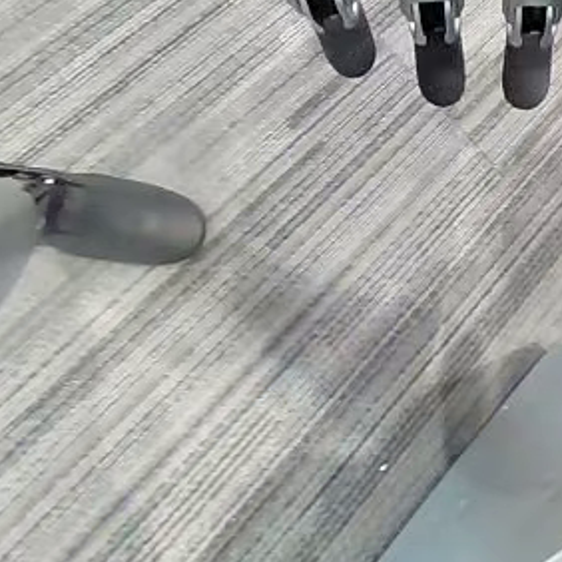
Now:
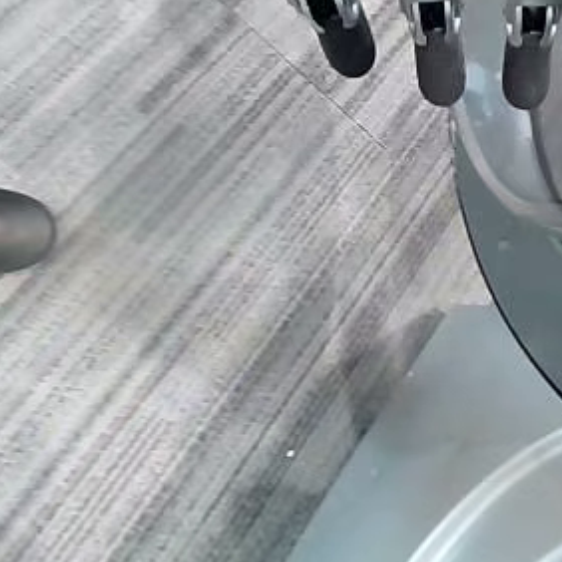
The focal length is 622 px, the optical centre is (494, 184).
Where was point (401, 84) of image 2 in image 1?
[526, 115]
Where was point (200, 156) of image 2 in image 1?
[334, 172]
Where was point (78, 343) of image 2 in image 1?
[211, 336]
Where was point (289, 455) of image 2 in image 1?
[382, 469]
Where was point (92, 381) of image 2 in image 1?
[218, 373]
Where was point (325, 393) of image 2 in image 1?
[421, 413]
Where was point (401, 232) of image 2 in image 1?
[511, 262]
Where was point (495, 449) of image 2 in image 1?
out of view
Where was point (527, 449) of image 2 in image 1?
out of view
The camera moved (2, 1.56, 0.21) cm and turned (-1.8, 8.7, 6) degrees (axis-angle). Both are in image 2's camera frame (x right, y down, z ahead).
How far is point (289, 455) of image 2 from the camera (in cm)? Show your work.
Match in image 1: (382, 469)
Lens distortion: small
Without the rotation = (382, 469) rotated by (1.8, -8.7, -6) degrees = (314, 471)
Disparity in x = 314 - 289 = 25 px
Pixels from centre = 314 - 494 = -180 px
Depth = (focal length * move right - pixels from centre * move ahead) / disparity = (622 * 2 - (-180) * 0.21) / 25 = (1244 - (-37.8)) / 25 = 1281.8 / 25 = 51.3 cm
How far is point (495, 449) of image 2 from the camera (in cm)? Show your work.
Match in image 1: out of view, so can't triangulate
Estimated depth ~ 41.0 cm
